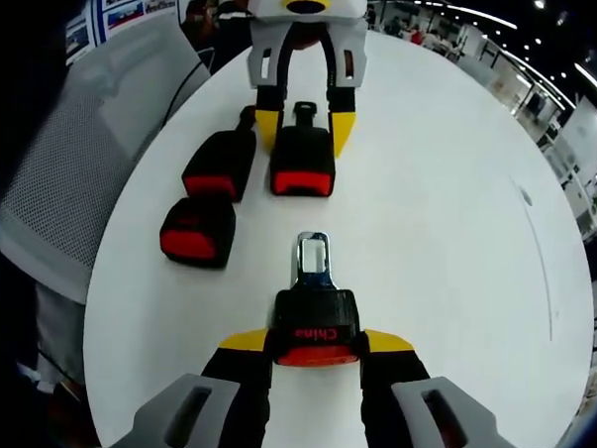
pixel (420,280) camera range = 0.152 meters
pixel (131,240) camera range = 0.155 meters
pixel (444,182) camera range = 0.210 meters
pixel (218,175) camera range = 0.151 meters
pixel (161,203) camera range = 0.175 meters
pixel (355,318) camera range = 0.111 meters
